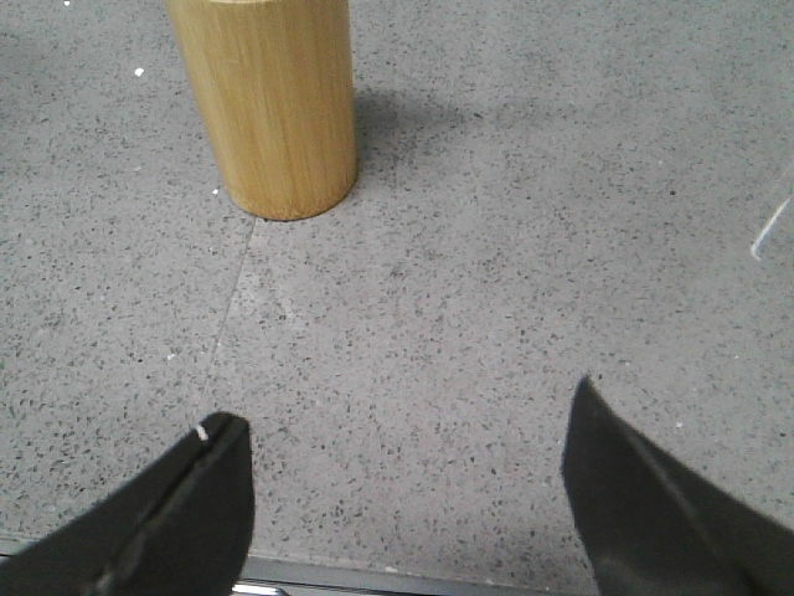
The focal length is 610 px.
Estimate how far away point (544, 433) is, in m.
0.276
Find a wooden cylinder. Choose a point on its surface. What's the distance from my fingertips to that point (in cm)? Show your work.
Where the fingertips would meet: at (408, 451), depth ≈ 11.7 cm
Wooden cylinder: at (263, 107), depth ≈ 28.0 cm
Ahead = object depth − fingertip depth = 28.0 − 11.7 = 16.3 cm
Right of the fingertips ≈ -6.2 cm
Down from the fingertips ≈ -11.2 cm
Total distance = √(ahead² + right² + down²) = √(16.3² + (-6.2)² + (-11.2)²) = 20.7 cm
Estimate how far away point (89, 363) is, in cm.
29.8
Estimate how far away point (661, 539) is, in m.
0.078
